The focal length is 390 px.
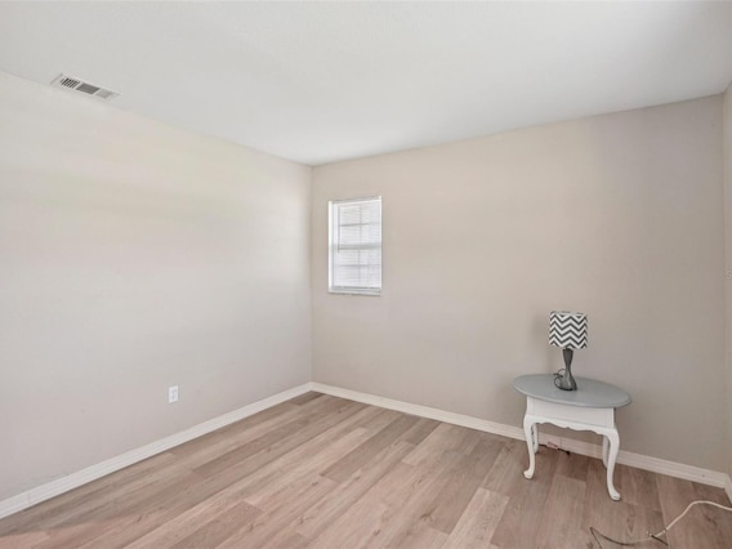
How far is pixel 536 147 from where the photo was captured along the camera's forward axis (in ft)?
9.67

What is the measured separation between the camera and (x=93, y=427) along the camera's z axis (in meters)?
2.44

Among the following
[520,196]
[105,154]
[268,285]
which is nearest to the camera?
[105,154]

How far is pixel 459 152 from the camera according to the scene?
3284 millimetres

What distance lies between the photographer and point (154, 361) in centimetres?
277

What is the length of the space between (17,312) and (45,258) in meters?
0.33

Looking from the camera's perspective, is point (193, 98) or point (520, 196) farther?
point (520, 196)

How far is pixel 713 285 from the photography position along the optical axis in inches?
93.9

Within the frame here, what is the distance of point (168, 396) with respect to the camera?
2.86m

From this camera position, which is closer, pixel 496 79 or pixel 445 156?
pixel 496 79

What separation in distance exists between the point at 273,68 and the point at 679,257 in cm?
271

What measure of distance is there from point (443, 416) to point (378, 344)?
0.88 m

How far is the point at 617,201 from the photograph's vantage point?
8.68 ft

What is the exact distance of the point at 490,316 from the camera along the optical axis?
3137mm

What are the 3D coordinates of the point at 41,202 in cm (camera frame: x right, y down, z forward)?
(-189, -42, 221)

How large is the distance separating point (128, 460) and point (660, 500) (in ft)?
10.9

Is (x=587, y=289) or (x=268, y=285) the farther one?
(x=268, y=285)

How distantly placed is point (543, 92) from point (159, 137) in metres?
2.63

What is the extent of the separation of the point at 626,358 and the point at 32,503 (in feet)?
12.3

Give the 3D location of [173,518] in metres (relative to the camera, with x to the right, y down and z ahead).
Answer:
(-1.03, 1.30, 2.04)

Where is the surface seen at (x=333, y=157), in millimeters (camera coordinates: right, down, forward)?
(-329, -1161, 3829)

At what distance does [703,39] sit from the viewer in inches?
72.0

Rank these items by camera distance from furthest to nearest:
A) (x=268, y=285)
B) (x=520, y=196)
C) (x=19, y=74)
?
(x=268, y=285)
(x=520, y=196)
(x=19, y=74)
